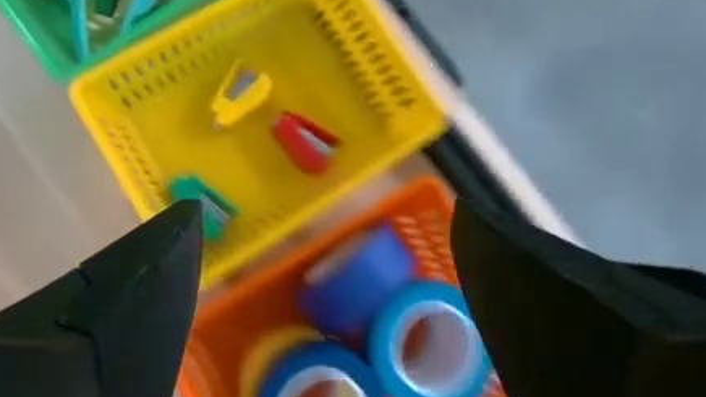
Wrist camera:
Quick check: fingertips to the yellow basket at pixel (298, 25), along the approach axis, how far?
The forward distance from the fingertips along the gripper's pointing direction to the yellow basket at pixel (298, 25) is 22.5 centimeters.

